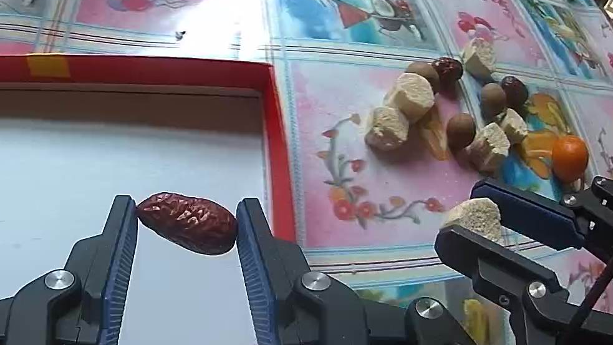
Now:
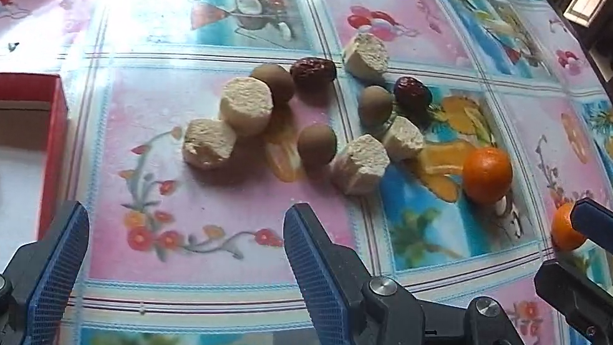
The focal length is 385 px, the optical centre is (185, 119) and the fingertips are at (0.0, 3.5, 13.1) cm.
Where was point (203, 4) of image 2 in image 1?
[346, 4]
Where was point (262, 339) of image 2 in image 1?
[438, 287]
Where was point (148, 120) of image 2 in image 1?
[330, 108]
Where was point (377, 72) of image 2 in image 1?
[489, 71]
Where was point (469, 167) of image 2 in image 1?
[557, 152]
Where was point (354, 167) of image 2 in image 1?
[488, 148]
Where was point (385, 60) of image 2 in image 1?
[494, 61]
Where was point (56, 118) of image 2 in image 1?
[275, 104]
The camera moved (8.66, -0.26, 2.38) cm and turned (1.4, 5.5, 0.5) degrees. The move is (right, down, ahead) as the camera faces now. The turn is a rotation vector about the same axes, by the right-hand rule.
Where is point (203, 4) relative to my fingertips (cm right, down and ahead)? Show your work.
Match in image 1: (346, 4)
Lens distortion: too large to triangulate
Estimated depth ~ 26.5 cm
Right of the camera ~ 1.3 cm
Down from the camera ~ -8.2 cm
Offset = (right, down, depth) - fingertips = (1.3, -8.2, 26.5) - (0.0, 3.5, 13.1) = (1.3, -11.7, 13.4) cm
Between the fingers? no
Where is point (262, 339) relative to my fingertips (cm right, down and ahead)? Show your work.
Match in image 1: (438, 287)
Lens distortion: too large to triangulate
Estimated depth ~ 14.4 cm
Right of the camera ~ 3.4 cm
Down from the camera ~ 9.5 cm
Offset = (right, down, depth) - fingertips = (3.4, 9.5, 14.4) - (0.0, 3.5, 13.1) = (3.4, 6.0, 1.3) cm
Between the fingers? no
